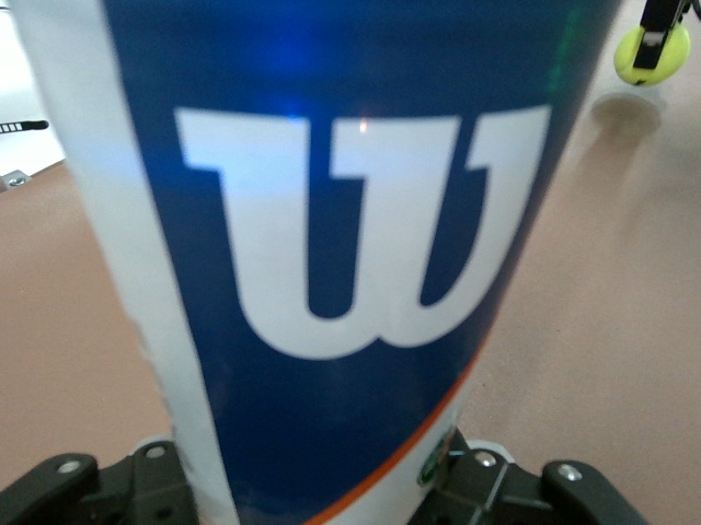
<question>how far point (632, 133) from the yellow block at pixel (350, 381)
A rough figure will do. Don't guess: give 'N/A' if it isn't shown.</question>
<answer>N/A</answer>
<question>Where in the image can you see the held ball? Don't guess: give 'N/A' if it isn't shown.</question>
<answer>(676, 50)</answer>
